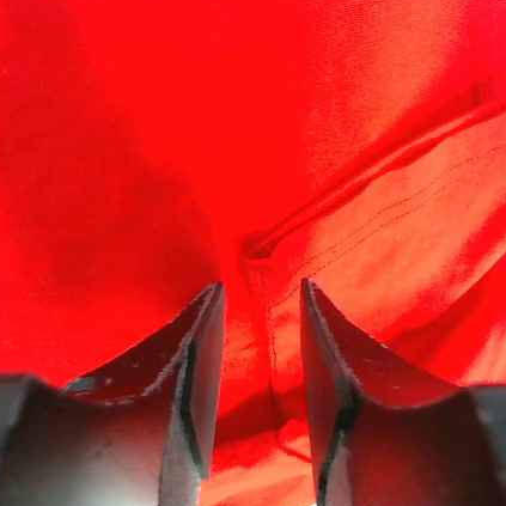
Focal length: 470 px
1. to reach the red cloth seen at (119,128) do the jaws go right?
no
